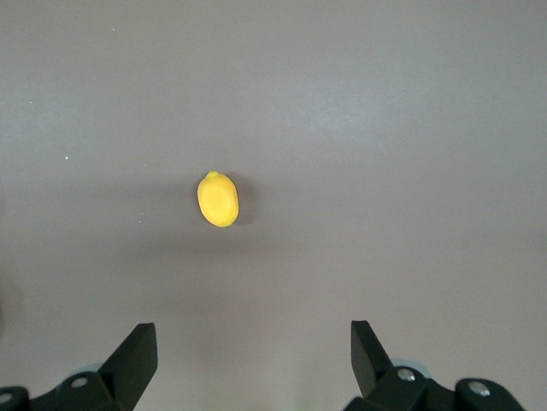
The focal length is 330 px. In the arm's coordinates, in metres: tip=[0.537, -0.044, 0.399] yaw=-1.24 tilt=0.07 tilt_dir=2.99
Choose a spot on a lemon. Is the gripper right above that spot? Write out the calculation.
Lemon: pixel (217, 194)
Where the gripper would land: (274, 200)
Error right in the picture ~ -0.084 m
Error up in the picture ~ 0.019 m
Picture right, in the arm's axes = (cos(yaw), sin(yaw)) = (cos(-1.24), sin(-1.24)) = (0.325, -0.946)
Picture up, in the arm's axes = (-sin(yaw), cos(yaw)) = (0.946, 0.325)
Move = error right * picture right + error up * picture up = -0.084 * (0.325, -0.946) + 0.019 * (0.946, 0.325) = (-0.009, 0.086) m
Target = tip + move = (0.537, -0.044) + (-0.009, 0.086) = (0.528, 0.042) m
Distance to move = sqrt((-0.009)**2 + 0.086**2) = 0.086 m
Lined up (within 0.02 m)? 0.086 >= 0.02, so no
